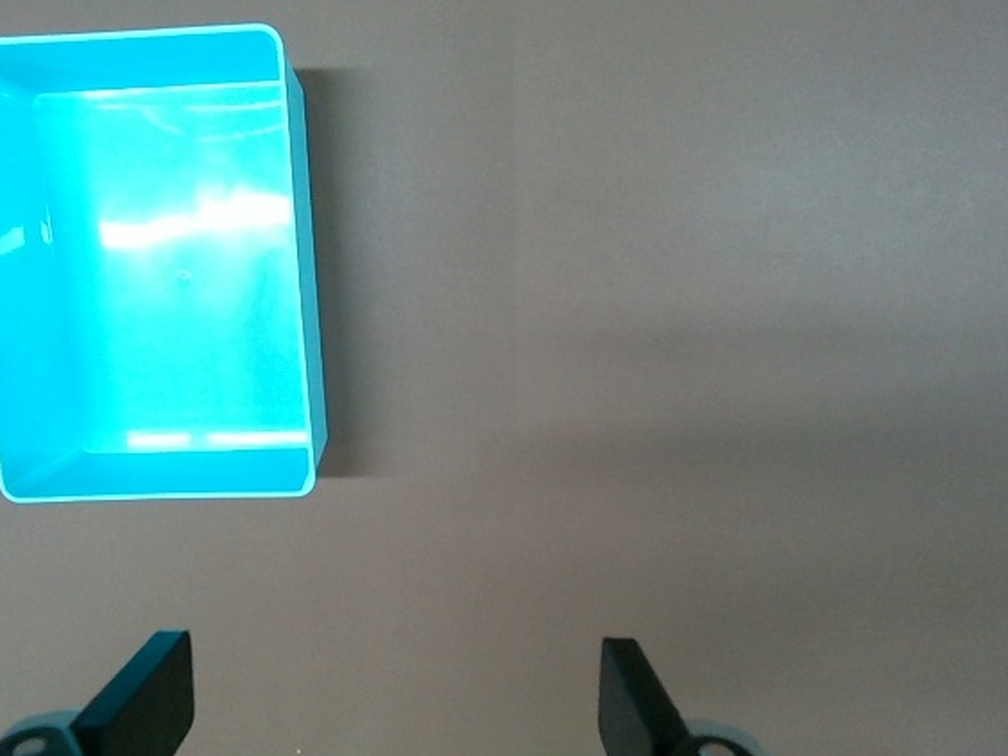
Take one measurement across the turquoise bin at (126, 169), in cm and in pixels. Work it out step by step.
True size ≈ 32.3 cm
Opposite edges: (110, 32), (142, 497)
Size in pixels = sqrt((142 - 110)^2 + (497 - 32)^2) = 466 px
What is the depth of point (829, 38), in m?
0.528
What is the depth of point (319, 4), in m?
0.532
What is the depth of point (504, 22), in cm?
53.1
